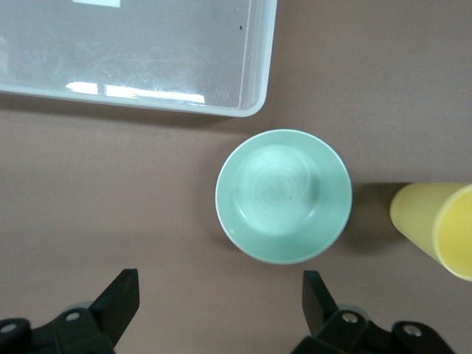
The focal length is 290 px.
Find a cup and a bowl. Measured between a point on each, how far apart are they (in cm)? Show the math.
Cup: pixel (435, 225), depth ≈ 22.2 cm
Bowl: pixel (284, 195), depth ≈ 29.6 cm
Offset in the image plane ≈ 10.9 cm
Depth offset = 29.6 − 22.2 = 7.4 cm
Total distance = √(offset in the image plane² + depth offset²) = √(10.9² + 7.4²) = 13.2 cm
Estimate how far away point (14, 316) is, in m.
0.307
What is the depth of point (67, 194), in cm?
29.3
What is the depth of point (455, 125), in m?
0.291
